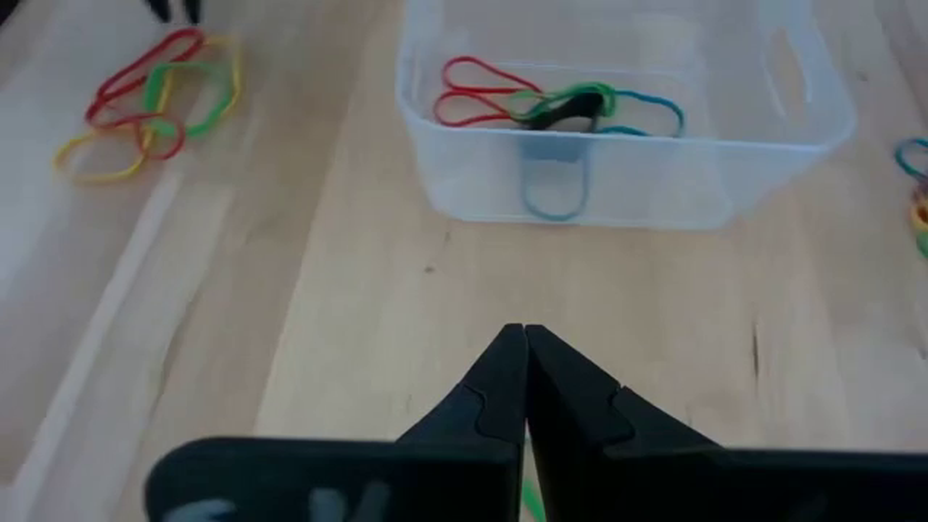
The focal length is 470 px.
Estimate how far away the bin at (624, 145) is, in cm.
19.9
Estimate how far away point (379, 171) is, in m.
0.27
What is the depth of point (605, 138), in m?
0.19
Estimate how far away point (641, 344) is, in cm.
23.3
